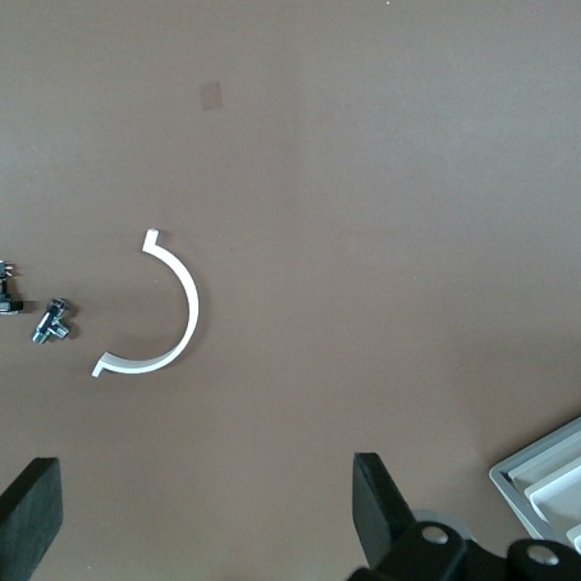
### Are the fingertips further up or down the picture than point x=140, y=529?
Up

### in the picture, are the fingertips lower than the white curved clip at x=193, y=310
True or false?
True

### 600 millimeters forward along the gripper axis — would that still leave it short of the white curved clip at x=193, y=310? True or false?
False

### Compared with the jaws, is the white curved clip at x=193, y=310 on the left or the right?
Left

